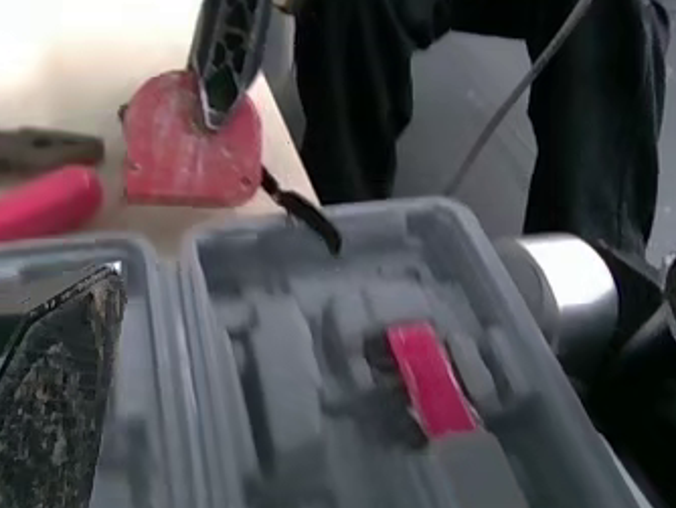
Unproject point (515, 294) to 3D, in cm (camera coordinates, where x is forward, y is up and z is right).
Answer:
(29.2, -1.5, 6.4)

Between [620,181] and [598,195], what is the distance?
0.104 feet

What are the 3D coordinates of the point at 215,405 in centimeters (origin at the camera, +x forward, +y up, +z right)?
(24.7, -4.6, -3.7)

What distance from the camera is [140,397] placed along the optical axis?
248 millimetres

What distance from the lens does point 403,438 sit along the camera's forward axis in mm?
250

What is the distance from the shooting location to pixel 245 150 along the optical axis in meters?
0.328

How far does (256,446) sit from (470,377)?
0.241ft

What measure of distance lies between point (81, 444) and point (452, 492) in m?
0.161

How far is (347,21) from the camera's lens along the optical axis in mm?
871

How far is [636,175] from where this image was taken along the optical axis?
96.1 centimetres

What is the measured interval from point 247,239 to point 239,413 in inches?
3.07

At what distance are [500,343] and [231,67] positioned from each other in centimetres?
15.1

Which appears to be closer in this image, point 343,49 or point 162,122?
point 162,122

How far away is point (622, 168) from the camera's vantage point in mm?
958

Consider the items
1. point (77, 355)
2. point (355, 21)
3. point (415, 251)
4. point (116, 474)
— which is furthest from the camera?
point (355, 21)

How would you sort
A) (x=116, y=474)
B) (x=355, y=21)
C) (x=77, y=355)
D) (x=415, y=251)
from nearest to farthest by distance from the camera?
(x=77, y=355)
(x=116, y=474)
(x=415, y=251)
(x=355, y=21)

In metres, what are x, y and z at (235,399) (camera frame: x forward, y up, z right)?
(0.253, -0.045, -0.032)

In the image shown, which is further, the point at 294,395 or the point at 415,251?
the point at 415,251

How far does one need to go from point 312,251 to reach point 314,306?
31mm

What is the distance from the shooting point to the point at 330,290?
293mm

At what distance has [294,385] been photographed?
257mm

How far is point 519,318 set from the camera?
0.284m

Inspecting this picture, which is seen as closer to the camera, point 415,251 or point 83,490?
point 83,490
